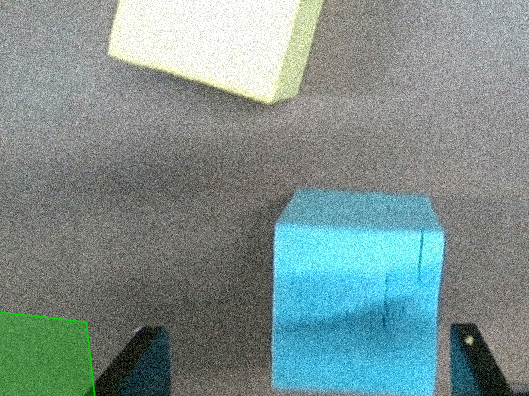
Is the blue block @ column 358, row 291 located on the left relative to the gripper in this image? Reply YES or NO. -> NO
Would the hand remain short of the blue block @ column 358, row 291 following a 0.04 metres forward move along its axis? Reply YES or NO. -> NO
